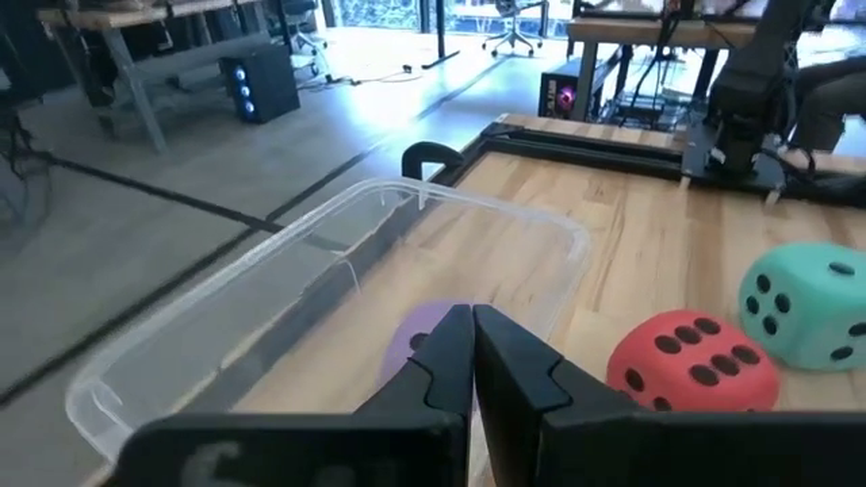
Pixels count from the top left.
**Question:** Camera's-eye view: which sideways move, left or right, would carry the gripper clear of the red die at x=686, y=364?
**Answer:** left

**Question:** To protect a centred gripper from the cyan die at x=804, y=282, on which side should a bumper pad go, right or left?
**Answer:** right

